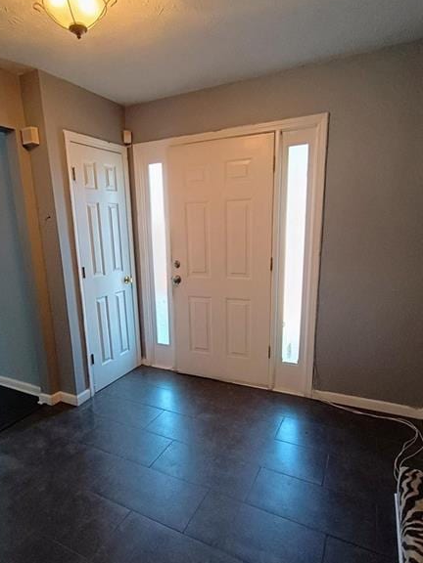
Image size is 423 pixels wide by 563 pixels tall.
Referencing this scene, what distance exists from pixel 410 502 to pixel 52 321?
242cm

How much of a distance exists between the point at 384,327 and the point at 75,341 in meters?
2.28

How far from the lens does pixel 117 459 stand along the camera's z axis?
1.91 m

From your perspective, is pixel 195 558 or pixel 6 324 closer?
pixel 195 558

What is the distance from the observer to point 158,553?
1334 millimetres

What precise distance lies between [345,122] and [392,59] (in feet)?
1.28

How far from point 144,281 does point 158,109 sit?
148cm

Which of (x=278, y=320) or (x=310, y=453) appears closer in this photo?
(x=310, y=453)

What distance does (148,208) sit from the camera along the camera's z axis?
3019mm

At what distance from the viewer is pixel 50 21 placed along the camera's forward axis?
5.41 feet

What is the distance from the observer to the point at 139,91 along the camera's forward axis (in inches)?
104

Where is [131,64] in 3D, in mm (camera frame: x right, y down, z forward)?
(-519, -1381, 2173)

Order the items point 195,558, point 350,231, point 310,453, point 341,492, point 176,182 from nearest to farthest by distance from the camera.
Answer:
point 195,558 < point 341,492 < point 310,453 < point 350,231 < point 176,182

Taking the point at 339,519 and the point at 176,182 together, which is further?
the point at 176,182

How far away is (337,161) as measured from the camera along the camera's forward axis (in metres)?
2.38

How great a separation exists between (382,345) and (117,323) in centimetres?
214

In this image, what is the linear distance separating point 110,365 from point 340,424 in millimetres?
1909

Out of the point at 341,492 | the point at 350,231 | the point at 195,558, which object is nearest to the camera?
the point at 195,558

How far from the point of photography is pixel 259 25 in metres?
1.86

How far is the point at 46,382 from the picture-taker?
2.52m

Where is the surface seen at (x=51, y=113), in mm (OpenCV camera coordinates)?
(-1105, -1142, 2267)

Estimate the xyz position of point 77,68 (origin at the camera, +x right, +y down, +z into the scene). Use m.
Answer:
(-0.88, -1.38, 2.19)

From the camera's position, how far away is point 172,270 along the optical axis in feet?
9.82
